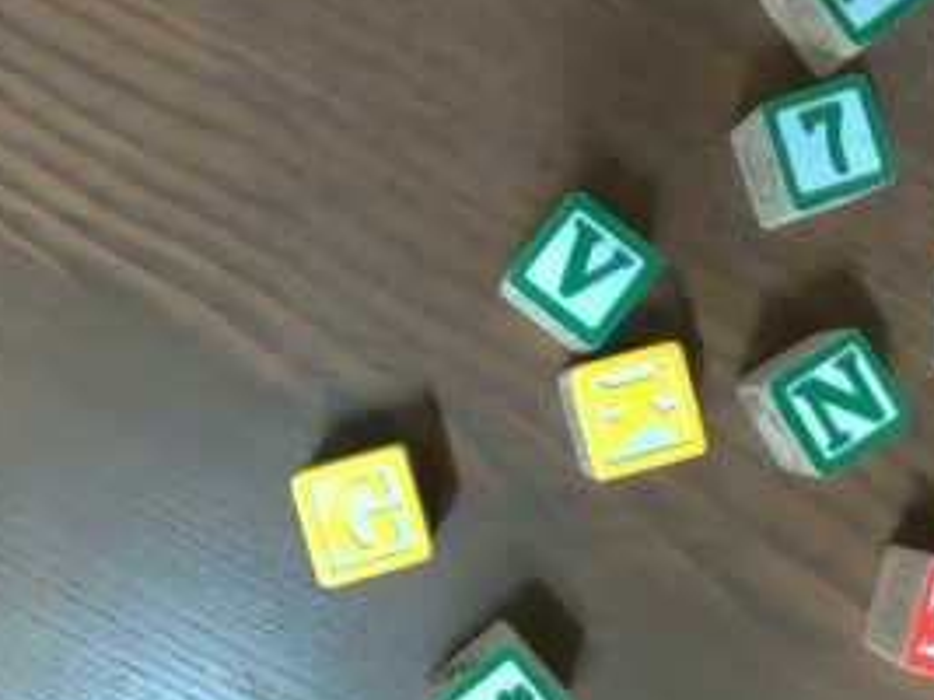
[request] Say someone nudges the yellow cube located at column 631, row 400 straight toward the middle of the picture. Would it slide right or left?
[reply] left
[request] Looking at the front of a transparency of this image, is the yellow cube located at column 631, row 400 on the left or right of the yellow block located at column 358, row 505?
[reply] right
